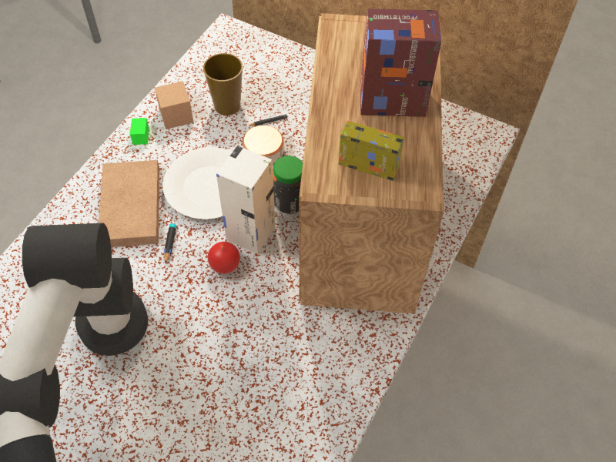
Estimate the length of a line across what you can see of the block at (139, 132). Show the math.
True size ≈ 5.4 cm
Edge pixels: (139, 118), (139, 144)
Size in the image = 144 - 118 = 26 px
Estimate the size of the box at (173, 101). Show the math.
True size ≈ 8.7 cm
Edge pixels: (169, 84), (179, 125)
Size in the image = sqrt((179 - 169)^2 + (125 - 84)^2) = 42 px
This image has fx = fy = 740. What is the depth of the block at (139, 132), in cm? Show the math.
Distance = focal length * true size / size in the image = 740 * 5.4 / 26 = 153.7 cm
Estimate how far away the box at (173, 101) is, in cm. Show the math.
Distance = focal length * true size / size in the image = 740 * 8.7 / 42 = 153.3 cm
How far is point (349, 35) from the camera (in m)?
1.27
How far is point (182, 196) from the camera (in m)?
1.46
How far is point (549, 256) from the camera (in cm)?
219.6
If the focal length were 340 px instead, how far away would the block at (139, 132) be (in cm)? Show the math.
Distance = focal length * true size / size in the image = 340 * 5.4 / 26 = 70.6 cm
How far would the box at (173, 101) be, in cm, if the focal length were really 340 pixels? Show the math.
Distance = focal length * true size / size in the image = 340 * 8.7 / 42 = 70.4 cm
